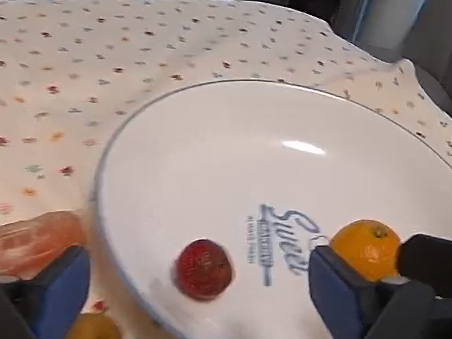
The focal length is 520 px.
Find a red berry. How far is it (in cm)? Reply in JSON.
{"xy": [204, 272], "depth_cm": 21.5}
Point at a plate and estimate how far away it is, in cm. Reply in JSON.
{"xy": [262, 169], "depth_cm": 29.9}
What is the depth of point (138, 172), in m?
0.253
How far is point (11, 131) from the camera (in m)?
0.294
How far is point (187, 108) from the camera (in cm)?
29.2
